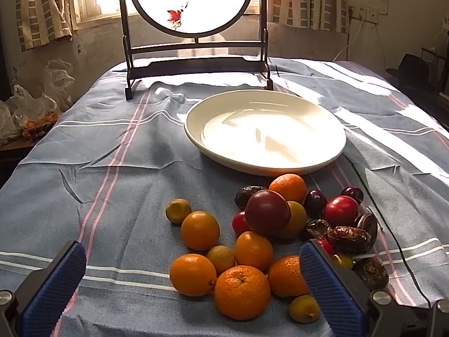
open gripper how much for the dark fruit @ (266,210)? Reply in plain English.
About 1.6 inches, judging by the image.
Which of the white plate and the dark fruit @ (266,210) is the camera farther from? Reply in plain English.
The white plate is the more distant one.
